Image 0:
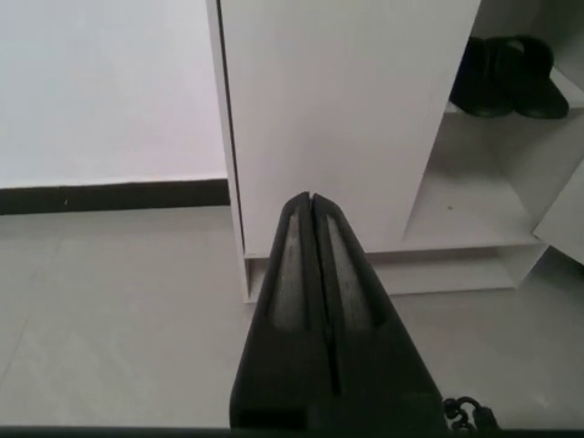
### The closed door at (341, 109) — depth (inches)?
roughly 14.7 inches

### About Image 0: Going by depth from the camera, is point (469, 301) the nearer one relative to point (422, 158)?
no

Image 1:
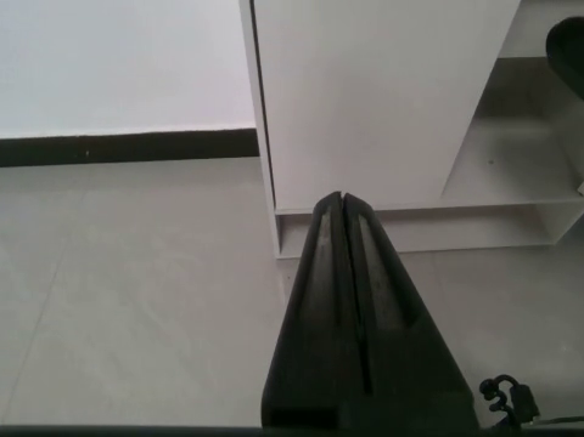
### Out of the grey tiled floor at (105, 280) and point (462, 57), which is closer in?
point (462, 57)

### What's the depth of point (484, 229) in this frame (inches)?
roughly 23.6 inches

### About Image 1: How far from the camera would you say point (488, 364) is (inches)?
roughly 19.5 inches

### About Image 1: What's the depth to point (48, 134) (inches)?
roughly 25.3 inches

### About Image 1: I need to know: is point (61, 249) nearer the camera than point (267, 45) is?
no

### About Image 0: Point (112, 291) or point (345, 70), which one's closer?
point (345, 70)

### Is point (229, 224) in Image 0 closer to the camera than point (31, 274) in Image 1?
no

